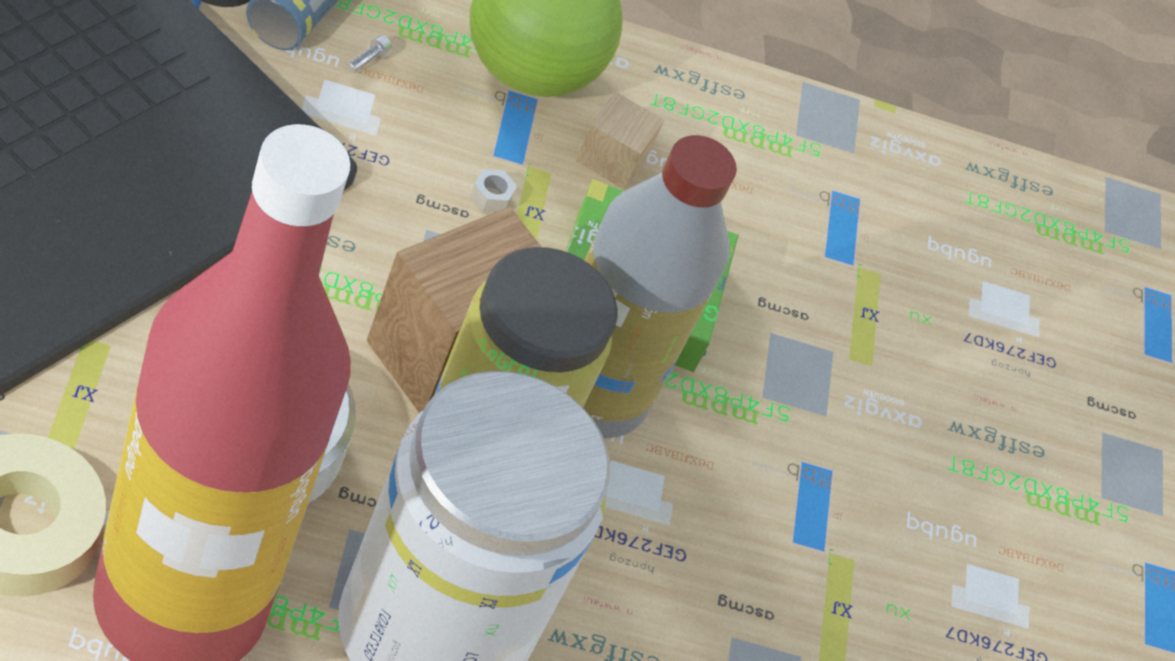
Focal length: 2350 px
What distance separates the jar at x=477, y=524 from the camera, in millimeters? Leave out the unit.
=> 902
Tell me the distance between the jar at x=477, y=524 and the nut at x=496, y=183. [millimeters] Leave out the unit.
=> 333
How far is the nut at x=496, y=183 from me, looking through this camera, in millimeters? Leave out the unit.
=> 1200
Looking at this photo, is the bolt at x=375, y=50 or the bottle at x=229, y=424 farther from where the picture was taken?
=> bolt
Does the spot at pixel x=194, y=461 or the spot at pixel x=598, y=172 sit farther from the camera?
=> spot at pixel x=598, y=172
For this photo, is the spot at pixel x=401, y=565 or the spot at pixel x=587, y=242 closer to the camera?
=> spot at pixel x=401, y=565
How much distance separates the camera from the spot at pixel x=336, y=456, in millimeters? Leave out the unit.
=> 1043
